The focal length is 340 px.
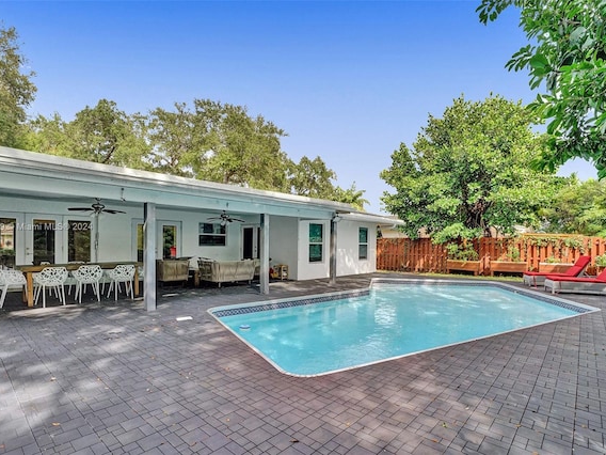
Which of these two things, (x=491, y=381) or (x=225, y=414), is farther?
(x=491, y=381)

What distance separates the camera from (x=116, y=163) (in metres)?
21.1

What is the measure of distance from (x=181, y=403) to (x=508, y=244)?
1596 centimetres

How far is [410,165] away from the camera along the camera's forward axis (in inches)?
696

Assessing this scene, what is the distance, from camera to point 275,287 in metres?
11.2

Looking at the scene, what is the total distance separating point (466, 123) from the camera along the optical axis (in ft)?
52.7

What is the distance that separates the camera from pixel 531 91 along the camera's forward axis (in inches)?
90.3

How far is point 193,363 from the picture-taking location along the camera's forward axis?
4.51 meters

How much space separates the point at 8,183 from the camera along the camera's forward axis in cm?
572

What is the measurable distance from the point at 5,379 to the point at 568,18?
6171mm

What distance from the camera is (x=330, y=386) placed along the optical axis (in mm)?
3901

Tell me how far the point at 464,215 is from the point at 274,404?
52.1 ft

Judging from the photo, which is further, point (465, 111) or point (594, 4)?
point (465, 111)

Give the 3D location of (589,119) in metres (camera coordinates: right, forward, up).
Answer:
(1.81, 2.15, 0.68)

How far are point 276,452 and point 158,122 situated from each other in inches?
943

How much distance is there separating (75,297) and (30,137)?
627 inches

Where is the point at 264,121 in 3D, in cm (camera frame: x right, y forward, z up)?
(-283, 2430, 769)

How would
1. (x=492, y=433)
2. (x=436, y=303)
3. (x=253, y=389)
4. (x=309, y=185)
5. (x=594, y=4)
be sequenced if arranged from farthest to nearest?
(x=309, y=185) → (x=436, y=303) → (x=253, y=389) → (x=492, y=433) → (x=594, y=4)

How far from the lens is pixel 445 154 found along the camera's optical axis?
15.9 meters

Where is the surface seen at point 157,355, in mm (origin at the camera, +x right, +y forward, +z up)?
(-2095, 4803, -1831)

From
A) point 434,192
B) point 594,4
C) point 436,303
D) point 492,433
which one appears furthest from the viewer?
point 434,192

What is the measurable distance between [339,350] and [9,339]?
5.49 metres

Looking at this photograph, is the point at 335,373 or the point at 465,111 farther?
the point at 465,111
